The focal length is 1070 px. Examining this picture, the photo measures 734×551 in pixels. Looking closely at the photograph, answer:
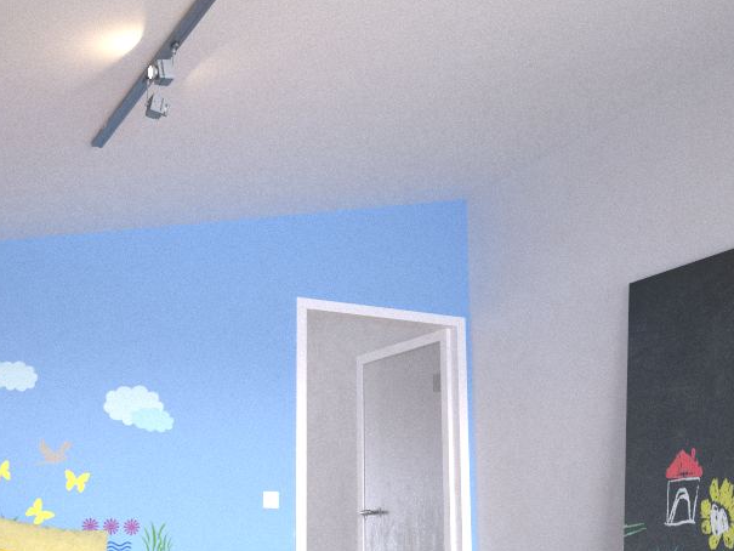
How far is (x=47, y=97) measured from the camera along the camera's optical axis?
11.0 ft

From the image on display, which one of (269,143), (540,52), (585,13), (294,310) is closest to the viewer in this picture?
(585,13)

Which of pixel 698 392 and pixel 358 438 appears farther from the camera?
pixel 358 438

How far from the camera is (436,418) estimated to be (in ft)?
19.6

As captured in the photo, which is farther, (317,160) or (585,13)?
(317,160)

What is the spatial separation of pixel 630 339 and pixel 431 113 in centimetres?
135

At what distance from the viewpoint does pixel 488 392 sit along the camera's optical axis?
5785mm

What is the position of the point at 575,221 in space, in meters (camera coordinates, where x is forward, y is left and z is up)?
(5.34, -1.01, 0.26)

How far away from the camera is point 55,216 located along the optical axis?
4.67 meters

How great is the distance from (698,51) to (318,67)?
1.68m

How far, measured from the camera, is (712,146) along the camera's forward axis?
4629 mm

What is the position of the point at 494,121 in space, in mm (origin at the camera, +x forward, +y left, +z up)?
(4768, -548, 660)

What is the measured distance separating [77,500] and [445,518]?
6.71ft

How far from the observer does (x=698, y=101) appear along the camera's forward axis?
15.5 ft

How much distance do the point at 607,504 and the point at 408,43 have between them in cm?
239

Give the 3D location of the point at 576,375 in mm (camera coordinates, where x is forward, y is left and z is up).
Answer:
(5176, -998, -480)

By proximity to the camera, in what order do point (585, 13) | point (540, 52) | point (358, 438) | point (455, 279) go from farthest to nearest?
1. point (358, 438)
2. point (455, 279)
3. point (540, 52)
4. point (585, 13)

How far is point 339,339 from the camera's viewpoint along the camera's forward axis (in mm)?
7402

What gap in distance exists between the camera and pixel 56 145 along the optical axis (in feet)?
12.4

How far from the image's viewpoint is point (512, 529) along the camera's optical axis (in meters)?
5.44

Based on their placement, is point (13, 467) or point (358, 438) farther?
point (358, 438)

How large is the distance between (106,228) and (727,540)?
3.04 meters

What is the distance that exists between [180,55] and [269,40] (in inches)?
10.9
